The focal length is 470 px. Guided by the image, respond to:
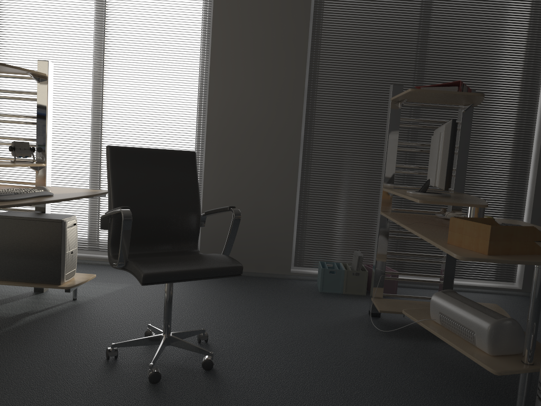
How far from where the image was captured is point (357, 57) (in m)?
3.93

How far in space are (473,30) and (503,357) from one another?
292 cm

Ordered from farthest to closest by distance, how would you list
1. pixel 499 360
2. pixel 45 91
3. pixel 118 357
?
pixel 45 91, pixel 118 357, pixel 499 360

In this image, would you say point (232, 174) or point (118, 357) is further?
point (232, 174)

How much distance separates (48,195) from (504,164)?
355 cm

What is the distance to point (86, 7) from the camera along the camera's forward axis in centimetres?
404

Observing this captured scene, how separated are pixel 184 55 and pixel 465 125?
2385 millimetres

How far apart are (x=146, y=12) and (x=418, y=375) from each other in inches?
138

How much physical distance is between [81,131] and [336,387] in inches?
124

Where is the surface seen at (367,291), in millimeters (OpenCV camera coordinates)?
(797, 723, 3829)

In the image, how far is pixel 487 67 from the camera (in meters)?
3.92

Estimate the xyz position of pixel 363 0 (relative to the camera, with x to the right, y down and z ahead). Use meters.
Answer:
(0.77, -1.67, 3.88)

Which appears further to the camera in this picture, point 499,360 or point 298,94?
point 298,94

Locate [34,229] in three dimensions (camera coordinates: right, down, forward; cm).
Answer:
(-149, 16, 295)

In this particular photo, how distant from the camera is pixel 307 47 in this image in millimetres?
3863

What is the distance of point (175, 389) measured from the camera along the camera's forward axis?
2071 millimetres

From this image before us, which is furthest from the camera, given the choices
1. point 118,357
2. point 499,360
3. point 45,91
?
point 45,91

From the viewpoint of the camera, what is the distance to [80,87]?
3994mm

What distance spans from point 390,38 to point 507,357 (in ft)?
9.21

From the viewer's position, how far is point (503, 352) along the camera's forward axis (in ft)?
6.50

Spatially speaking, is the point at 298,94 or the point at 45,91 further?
the point at 298,94

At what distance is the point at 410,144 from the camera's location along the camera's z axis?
3.11 m

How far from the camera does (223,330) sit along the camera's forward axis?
2.79 meters
